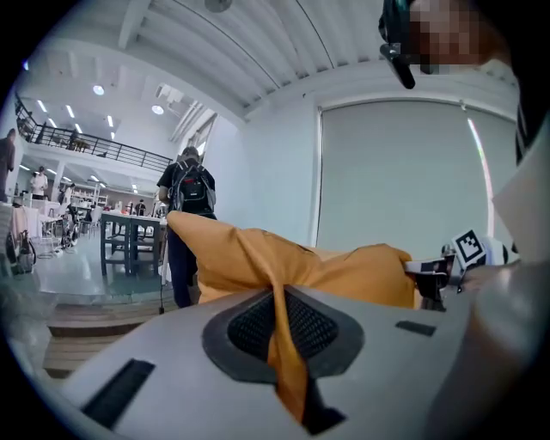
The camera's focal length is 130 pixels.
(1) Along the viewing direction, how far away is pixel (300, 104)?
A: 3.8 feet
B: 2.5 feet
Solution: A
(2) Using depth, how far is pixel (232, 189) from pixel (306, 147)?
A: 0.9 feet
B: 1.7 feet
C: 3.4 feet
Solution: C
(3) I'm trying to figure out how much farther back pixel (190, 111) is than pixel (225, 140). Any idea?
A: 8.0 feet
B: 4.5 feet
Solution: B
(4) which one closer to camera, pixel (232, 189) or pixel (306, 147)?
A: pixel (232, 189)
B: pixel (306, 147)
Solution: B
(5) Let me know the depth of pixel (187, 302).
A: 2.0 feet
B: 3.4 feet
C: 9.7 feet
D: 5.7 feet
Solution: B
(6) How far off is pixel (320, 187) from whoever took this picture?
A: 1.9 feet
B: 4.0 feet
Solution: B
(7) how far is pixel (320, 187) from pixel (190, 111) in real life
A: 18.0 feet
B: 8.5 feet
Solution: A
